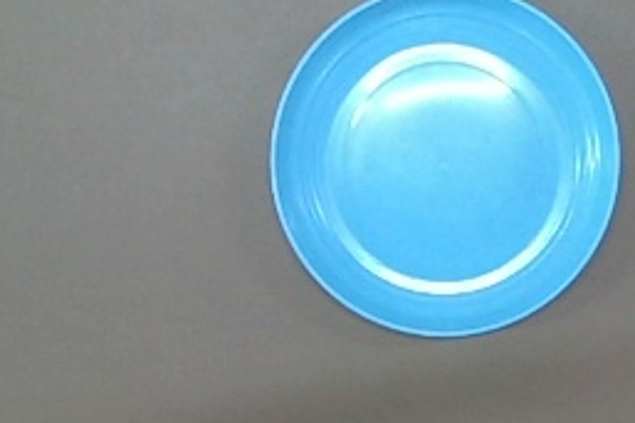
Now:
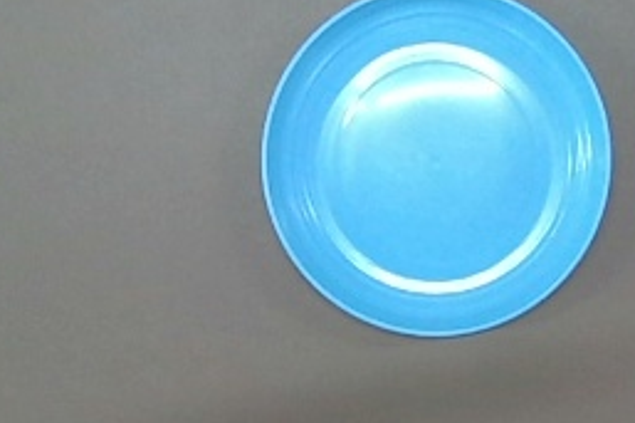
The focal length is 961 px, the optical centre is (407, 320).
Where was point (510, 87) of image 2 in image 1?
[519, 88]
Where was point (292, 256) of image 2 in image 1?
[300, 255]
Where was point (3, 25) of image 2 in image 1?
[13, 22]
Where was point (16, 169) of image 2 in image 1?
[24, 166]
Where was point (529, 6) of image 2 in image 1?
[539, 7]
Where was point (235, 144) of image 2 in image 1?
[244, 143]
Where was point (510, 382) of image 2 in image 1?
[516, 383]
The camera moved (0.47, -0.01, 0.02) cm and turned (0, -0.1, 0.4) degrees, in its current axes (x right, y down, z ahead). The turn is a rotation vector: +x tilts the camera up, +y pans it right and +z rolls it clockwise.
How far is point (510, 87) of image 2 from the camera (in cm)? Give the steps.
In image 1: (519, 88)
Lens distortion: small
Corrected for the turn = (519, 88) rotated by (0, 0.1, -0.4) degrees = (519, 87)
Shift in x = 519 - 510 = 9 px, too small to triangulate
Estimated depth ≈ 55.1 cm
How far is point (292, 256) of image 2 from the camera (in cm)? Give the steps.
In image 1: (300, 255)
Lens distortion: small
Corrected for the turn = (300, 255) rotated by (0, 0.1, -0.4) degrees = (301, 256)
Shift in x = 301 - 292 = 9 px, too small to triangulate
Estimated depth ≈ 54.9 cm
